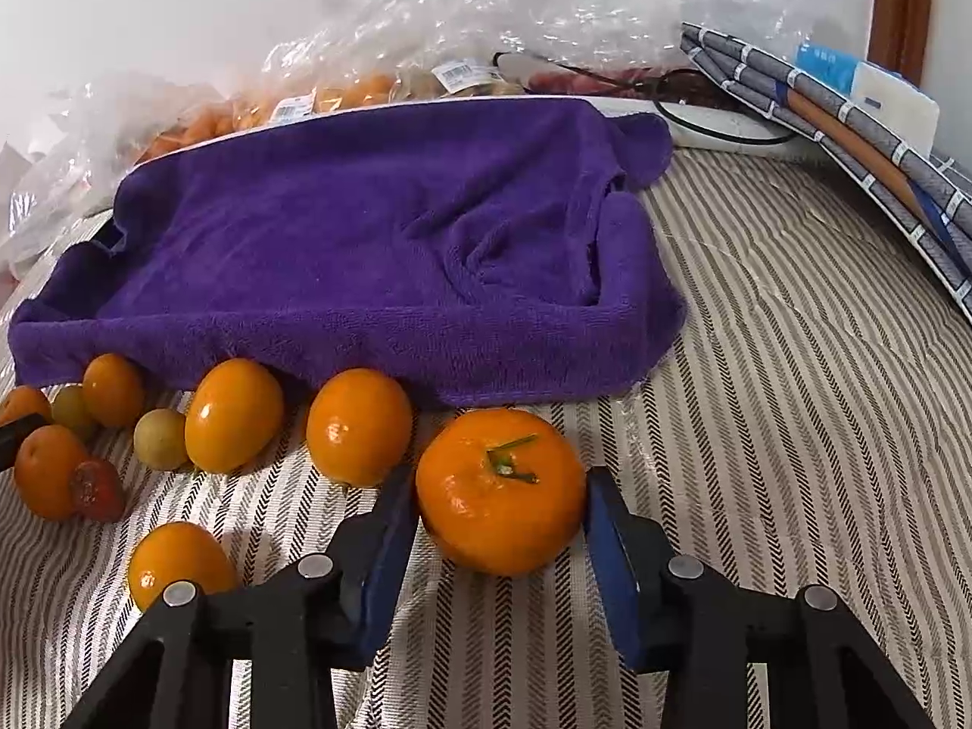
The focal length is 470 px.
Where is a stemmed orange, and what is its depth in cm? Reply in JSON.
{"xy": [501, 492], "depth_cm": 10.2}
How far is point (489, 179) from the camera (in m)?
0.240
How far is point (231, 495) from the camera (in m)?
0.136
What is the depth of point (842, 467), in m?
0.125
